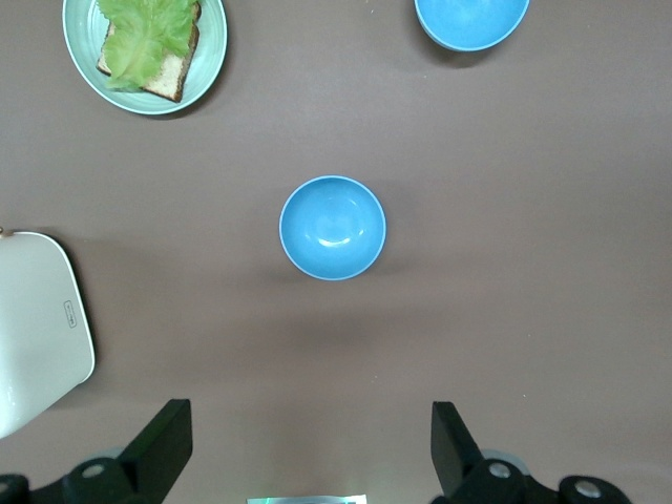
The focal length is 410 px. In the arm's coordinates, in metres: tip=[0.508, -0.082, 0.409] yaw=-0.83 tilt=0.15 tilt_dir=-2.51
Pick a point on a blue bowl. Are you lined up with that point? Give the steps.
Blue bowl: pixel (332, 219)
Going straight down, the gripper lands at: (336, 233)
Gap right in the picture ≈ -0.004 m
Gap up in the picture ≈ 0.019 m
Picture right, in the arm's axes = (cos(yaw), sin(yaw)) = (cos(-0.83), sin(-0.83)) = (0.675, -0.738)
Picture up, in the arm's axes = (-sin(yaw), cos(yaw)) = (0.738, 0.675)
Move = gap right * picture right + gap up * picture up = -0.004 * (0.675, -0.738) + 0.019 * (0.738, 0.675) = (0.011, 0.016) m
Goal = tip + move = (0.508, -0.082) + (0.011, 0.016) = (0.519, -0.066) m
Length of the move = sqrt(0.011^2 + 0.016^2) = 0.019 m
Lined up (within 0.02 m)? 0.019 < 0.02, so yes
